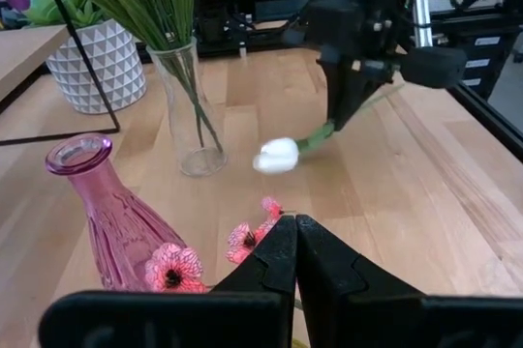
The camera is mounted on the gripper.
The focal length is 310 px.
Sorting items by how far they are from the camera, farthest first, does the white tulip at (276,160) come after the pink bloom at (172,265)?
no
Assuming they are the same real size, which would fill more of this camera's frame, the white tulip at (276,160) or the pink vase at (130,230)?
the pink vase
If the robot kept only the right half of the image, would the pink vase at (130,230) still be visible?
no
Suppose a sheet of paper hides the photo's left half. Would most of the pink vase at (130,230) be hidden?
yes
